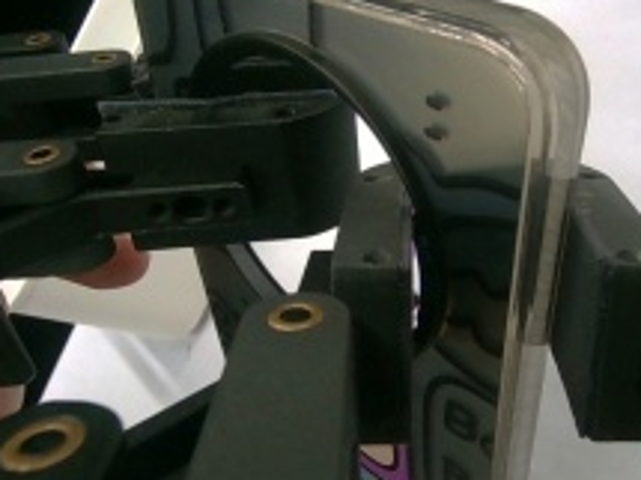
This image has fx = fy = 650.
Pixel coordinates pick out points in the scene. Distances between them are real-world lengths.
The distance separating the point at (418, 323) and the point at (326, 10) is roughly 4.9 centimetres.
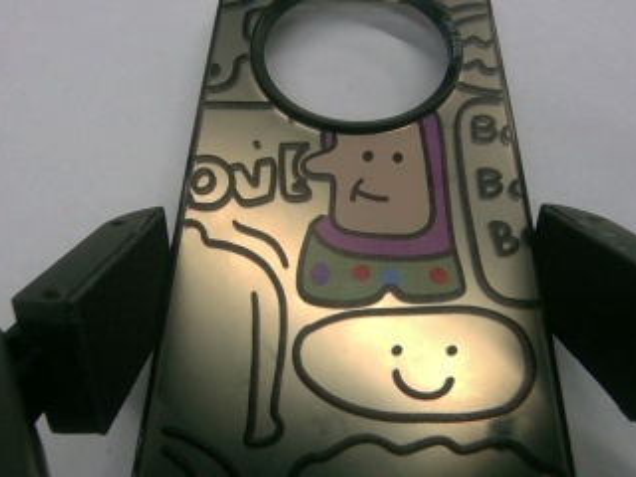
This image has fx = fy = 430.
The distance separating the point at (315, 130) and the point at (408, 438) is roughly 7.0 centimetres.
